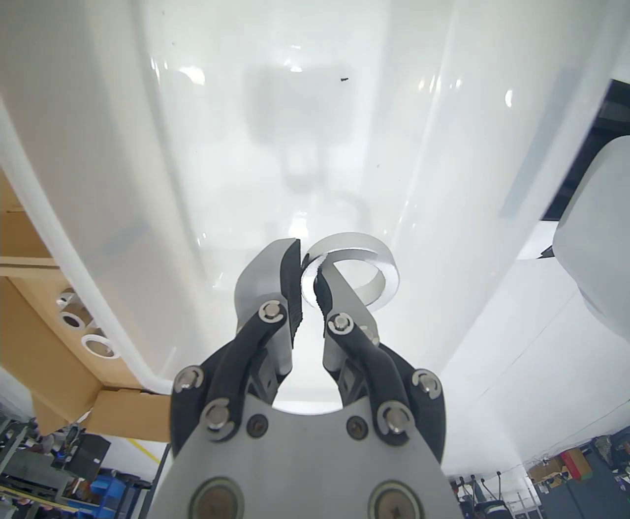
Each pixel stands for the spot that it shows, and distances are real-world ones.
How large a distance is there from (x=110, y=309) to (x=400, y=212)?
0.20m

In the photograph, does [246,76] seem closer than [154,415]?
Yes

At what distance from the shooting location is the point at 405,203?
0.18 metres

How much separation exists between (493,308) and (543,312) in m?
0.35

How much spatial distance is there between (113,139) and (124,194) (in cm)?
3.6

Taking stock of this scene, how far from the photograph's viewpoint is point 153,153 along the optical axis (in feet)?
0.52

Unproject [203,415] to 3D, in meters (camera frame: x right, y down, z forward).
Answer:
(-0.026, 0.039, 0.058)

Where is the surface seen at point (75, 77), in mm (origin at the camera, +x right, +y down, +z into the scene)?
(-130, -104, 117)

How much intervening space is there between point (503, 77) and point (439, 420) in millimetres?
191

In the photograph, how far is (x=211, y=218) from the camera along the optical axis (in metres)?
0.19

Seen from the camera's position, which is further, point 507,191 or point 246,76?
point 507,191

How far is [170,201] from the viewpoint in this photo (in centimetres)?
18.0

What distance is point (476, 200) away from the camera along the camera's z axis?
0.585 feet

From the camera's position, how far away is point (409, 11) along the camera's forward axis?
11.6cm

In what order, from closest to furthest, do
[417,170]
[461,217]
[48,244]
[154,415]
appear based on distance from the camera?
[48,244]
[417,170]
[461,217]
[154,415]

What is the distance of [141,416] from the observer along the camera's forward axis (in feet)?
1.12

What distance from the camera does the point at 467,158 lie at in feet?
0.53

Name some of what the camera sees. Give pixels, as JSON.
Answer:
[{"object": "silver metal ring", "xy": [365, 256]}, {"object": "clear plastic tray", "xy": [207, 123]}]
